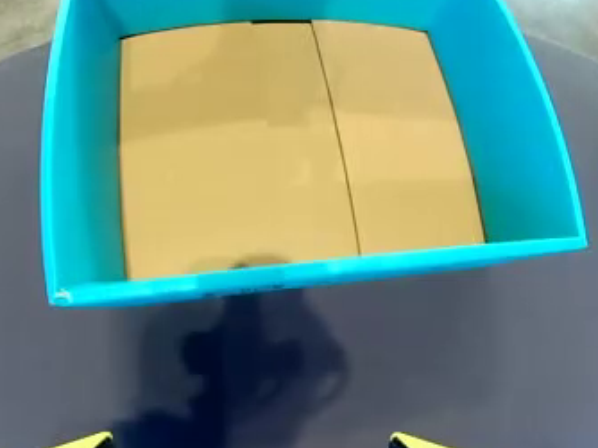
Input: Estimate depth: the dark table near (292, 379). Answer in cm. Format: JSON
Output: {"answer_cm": 31.9}
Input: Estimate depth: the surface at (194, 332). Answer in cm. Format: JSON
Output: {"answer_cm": 31.5}
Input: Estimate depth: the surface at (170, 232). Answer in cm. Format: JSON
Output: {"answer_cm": 32.6}
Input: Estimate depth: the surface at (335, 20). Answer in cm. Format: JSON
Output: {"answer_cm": 39.6}
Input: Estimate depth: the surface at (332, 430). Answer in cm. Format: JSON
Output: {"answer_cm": 31.4}
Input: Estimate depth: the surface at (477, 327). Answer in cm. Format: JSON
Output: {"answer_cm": 35.5}
